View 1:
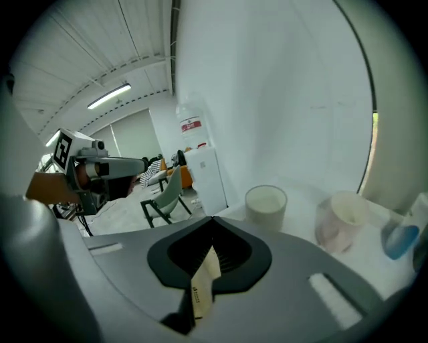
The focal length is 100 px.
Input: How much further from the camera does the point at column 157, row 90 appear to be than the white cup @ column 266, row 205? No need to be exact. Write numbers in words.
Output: Two hundred forty-five centimetres
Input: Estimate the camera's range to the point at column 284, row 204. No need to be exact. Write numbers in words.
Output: Sixteen centimetres
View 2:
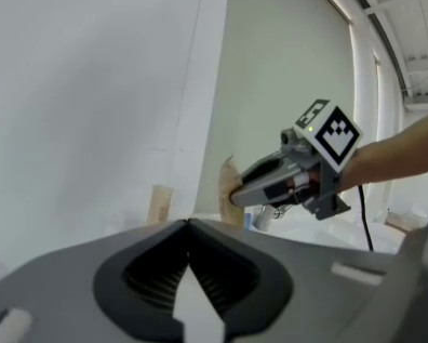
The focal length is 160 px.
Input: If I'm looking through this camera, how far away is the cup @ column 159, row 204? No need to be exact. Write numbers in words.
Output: Thirty-one centimetres
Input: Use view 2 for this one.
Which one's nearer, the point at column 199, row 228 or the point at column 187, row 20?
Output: The point at column 199, row 228
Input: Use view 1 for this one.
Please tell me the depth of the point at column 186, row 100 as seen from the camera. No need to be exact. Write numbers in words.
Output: Eighty-five centimetres
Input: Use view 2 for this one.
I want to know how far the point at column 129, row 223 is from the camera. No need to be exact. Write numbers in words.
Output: Forty-two centimetres
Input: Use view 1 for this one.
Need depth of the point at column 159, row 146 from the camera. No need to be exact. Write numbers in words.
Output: Three hundred fifty-four centimetres
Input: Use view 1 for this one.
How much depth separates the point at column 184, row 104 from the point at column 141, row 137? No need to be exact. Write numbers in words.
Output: Two hundred forty centimetres
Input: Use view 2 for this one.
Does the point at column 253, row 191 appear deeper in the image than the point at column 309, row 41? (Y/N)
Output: N
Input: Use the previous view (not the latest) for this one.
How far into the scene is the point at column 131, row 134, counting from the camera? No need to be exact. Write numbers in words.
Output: Three hundred nine centimetres
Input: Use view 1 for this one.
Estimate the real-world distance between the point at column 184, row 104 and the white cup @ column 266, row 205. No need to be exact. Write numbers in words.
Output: One hundred five centimetres
